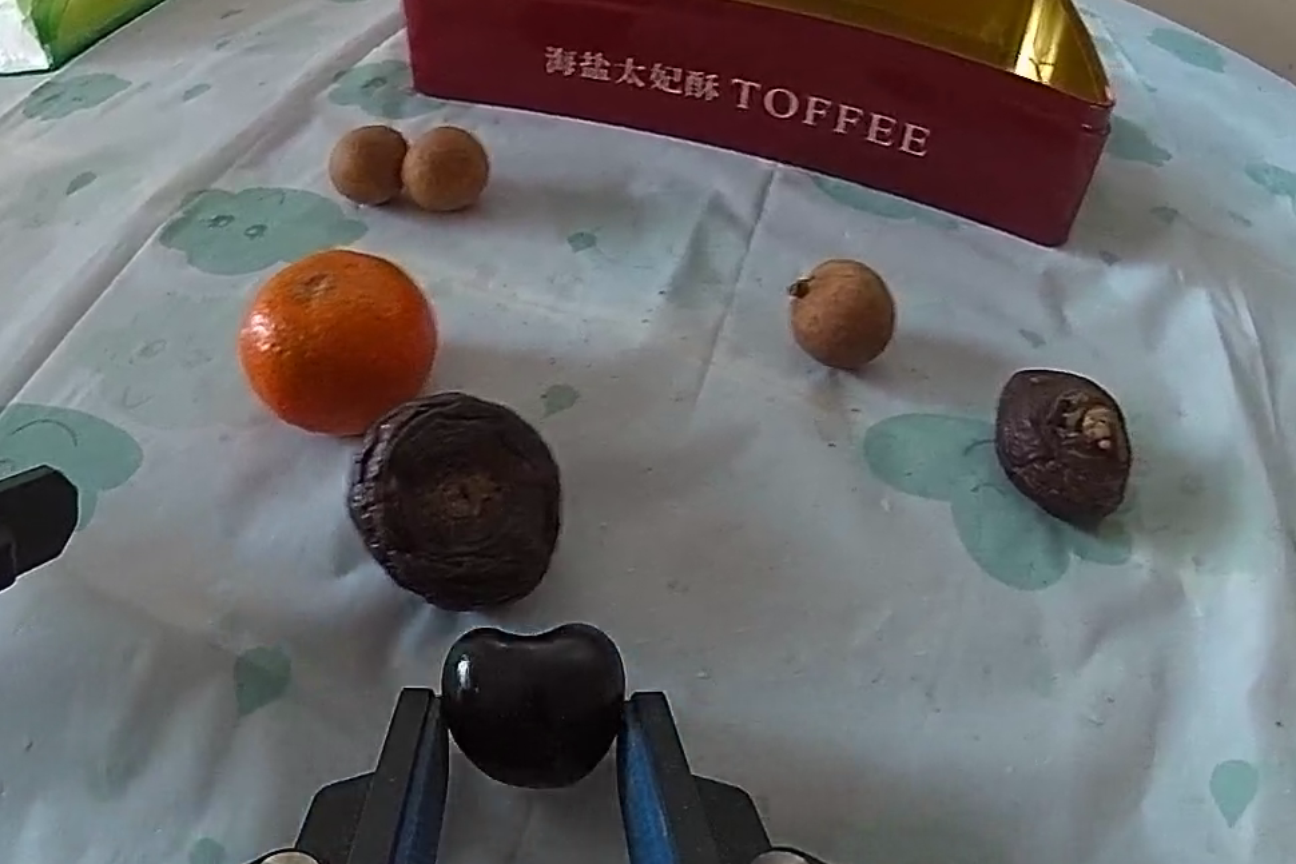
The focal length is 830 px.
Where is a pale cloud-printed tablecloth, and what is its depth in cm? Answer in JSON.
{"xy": [1001, 800], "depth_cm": 12.1}
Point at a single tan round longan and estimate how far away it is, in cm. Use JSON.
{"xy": [841, 313], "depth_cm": 16.6}
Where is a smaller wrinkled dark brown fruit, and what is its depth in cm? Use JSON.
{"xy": [1061, 442], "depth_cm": 14.6}
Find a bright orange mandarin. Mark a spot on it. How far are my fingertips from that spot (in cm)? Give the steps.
Where the fingertips would meet: pixel (537, 734), depth ≈ 12.9 cm
Bright orange mandarin: pixel (338, 339), depth ≈ 15.4 cm
Ahead = object depth - fingertip depth = 15.4 - 12.9 = 2.5 cm
Right of the fingertips ≈ -3.8 cm
Down from the fingertips ≈ -6.9 cm
Total distance = √(ahead² + right² + down²) = √(2.5² + (-3.8)² + (-6.9)²) = 8.3 cm
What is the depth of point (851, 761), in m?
0.129
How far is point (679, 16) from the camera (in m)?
0.207
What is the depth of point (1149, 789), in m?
0.117
